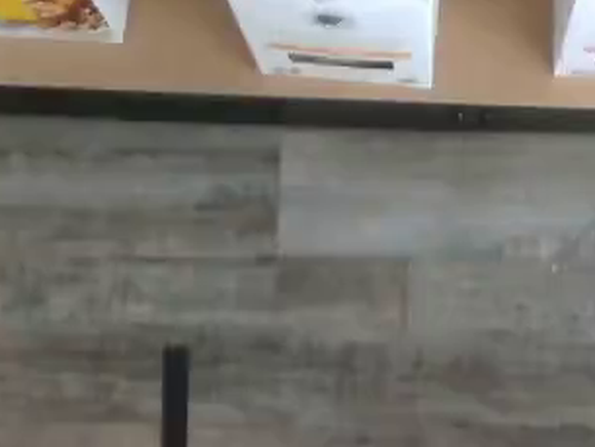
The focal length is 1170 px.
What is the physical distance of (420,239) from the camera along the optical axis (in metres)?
0.872

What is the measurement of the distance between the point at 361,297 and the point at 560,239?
15.4 cm

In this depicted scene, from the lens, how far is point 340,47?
29.84 inches

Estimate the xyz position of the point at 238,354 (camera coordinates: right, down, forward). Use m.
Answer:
(-0.043, 0.096, 0.870)

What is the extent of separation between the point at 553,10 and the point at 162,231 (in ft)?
1.073

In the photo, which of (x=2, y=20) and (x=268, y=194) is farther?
(x=268, y=194)

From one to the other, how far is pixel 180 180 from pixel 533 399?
0.310 metres

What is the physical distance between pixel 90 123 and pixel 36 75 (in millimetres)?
77

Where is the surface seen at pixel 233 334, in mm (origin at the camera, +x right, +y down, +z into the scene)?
(-48, 82, 873)

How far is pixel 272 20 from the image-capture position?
731 mm

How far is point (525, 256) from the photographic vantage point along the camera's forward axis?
85.9 cm

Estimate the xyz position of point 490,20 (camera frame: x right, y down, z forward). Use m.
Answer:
(0.135, -0.141, 0.824)

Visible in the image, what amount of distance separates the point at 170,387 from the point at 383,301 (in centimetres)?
16.8

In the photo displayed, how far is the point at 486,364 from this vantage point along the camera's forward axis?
845 mm

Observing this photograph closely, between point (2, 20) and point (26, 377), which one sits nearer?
point (2, 20)

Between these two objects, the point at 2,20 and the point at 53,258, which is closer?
the point at 2,20

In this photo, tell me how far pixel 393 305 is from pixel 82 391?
0.772ft

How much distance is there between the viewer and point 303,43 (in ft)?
2.502

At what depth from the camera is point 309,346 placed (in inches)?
34.04

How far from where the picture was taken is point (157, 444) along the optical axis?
86.4 centimetres

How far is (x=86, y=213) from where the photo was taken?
907mm
